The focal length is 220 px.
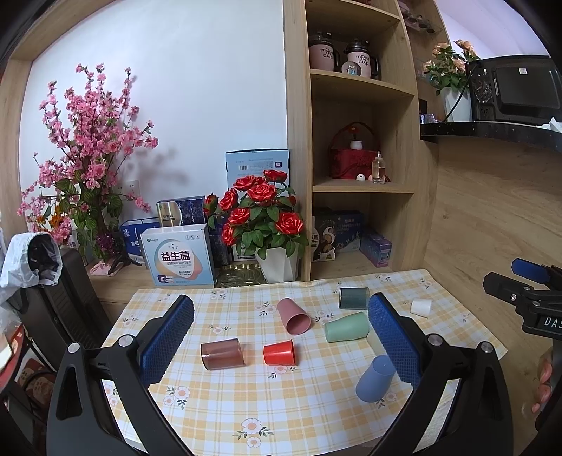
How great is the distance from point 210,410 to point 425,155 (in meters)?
1.017

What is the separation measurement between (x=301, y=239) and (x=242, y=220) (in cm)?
19.6

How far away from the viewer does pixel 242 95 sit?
83.8 cm

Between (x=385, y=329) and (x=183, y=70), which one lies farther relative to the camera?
(x=183, y=70)

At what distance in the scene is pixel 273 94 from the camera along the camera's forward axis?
85.1cm

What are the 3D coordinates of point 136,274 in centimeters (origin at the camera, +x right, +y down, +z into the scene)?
(-70.7, 20.3, 88.4)

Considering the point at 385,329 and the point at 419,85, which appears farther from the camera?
the point at 419,85

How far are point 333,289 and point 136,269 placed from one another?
944 mm

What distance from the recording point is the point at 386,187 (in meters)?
0.681

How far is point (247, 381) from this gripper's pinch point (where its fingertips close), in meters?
0.411

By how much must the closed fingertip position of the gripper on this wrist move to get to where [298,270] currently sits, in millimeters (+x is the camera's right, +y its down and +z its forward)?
(70, 109, 678)

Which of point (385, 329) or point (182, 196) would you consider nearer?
point (385, 329)

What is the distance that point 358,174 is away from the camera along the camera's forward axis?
84.1 cm

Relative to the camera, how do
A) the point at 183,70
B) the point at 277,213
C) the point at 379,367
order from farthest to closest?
the point at 183,70
the point at 277,213
the point at 379,367

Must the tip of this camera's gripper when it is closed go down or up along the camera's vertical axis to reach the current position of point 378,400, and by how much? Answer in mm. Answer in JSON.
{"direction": "down", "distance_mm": 321}

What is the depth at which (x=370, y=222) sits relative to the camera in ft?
3.500

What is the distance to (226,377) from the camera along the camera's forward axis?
407 millimetres

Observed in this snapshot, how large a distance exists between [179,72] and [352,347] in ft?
4.271

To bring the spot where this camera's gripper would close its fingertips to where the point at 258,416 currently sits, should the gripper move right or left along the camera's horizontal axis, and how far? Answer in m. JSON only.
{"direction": "left", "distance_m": 0.042}

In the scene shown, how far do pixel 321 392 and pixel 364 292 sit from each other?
1.118 ft

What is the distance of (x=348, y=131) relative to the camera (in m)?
0.839

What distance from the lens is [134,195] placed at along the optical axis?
0.860 metres

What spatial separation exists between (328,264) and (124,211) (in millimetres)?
1100

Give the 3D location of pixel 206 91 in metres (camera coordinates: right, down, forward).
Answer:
(-0.345, -0.661, 0.811)

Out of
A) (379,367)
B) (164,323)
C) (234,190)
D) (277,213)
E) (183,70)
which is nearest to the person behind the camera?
(164,323)

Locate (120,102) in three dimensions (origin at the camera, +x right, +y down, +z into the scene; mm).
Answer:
(-822, -670, 729)

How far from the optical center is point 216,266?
37.05 inches
